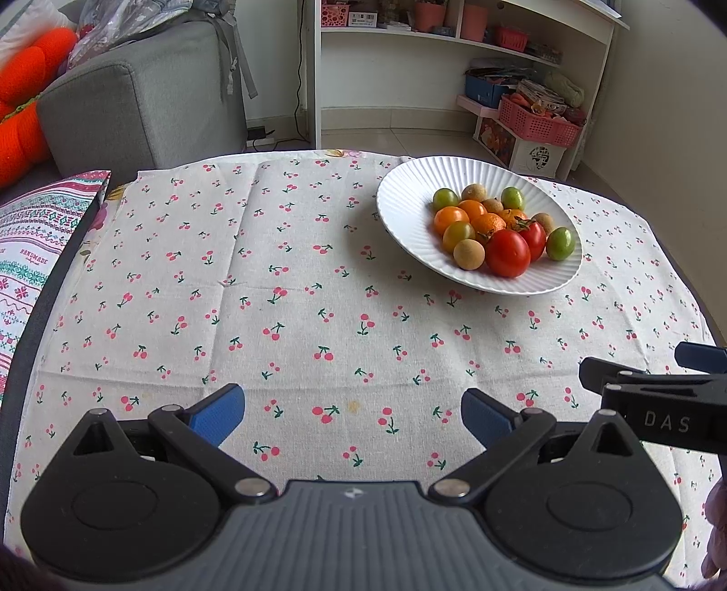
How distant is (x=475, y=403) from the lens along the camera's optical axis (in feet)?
0.413

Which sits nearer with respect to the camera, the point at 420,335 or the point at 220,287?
the point at 420,335

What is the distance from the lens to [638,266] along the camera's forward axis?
0.322 metres

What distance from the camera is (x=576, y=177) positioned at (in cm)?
108.9

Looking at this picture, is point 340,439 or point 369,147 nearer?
point 340,439

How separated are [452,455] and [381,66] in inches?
52.21

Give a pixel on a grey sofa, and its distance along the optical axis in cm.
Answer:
(136, 105), 30.9 cm

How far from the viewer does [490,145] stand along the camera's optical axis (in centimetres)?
116.2

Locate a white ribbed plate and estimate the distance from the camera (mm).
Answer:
[409,191], 328 mm

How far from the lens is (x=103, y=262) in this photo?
293 millimetres

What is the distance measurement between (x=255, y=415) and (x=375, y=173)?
1.007 ft

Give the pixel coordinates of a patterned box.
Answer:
[32,246]

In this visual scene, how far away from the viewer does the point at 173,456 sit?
0.246 ft

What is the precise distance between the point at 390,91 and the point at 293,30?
464 mm

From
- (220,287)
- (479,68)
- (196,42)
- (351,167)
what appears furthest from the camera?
(479,68)

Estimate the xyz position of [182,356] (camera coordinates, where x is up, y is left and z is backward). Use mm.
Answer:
(-35, 131, -235)

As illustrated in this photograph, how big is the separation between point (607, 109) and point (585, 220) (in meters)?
0.986

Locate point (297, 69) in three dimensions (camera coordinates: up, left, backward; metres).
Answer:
(0.849, 0.195, -0.957)

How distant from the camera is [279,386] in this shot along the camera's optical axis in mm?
226

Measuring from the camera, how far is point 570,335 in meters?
0.260

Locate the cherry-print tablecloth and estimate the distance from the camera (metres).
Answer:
(273, 296), 0.273 metres
